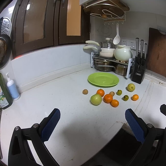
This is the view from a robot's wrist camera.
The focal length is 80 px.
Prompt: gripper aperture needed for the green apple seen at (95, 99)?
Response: ~0.050 meters

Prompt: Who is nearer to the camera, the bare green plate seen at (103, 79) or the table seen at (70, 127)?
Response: the table

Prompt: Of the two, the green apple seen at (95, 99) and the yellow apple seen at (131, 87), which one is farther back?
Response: the yellow apple

